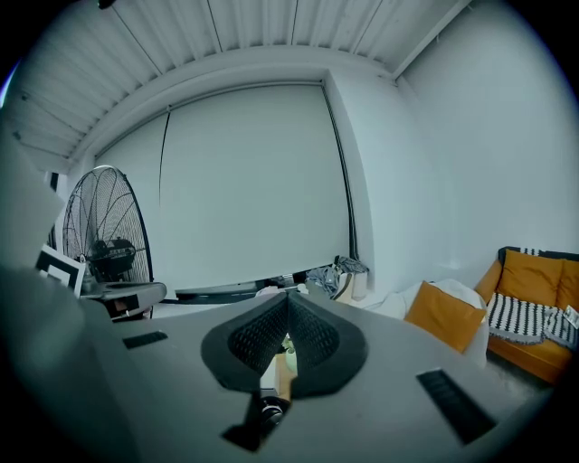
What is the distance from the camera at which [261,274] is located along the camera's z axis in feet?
3.315

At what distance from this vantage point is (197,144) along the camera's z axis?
87.6 cm

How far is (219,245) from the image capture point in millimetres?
951

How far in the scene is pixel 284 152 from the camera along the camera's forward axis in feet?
3.198

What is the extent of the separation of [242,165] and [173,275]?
1.062 m

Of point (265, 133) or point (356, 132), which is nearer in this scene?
point (356, 132)

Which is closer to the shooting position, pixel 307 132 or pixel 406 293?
pixel 406 293

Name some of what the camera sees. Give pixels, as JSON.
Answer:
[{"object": "teapot", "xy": [270, 412]}]

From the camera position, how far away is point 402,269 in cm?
88.2

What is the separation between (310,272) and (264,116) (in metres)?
1.346

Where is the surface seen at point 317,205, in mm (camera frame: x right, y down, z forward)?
(203, -189, 1038)

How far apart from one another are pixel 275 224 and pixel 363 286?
0.773 meters

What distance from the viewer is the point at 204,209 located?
0.919m

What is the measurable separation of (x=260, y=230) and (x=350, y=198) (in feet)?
2.477

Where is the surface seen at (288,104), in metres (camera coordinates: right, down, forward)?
(-0.032, -1.098, 0.946)

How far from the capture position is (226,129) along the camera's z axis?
90.0 cm

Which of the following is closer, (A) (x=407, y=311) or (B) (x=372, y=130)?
(A) (x=407, y=311)

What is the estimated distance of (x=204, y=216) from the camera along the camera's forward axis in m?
0.923
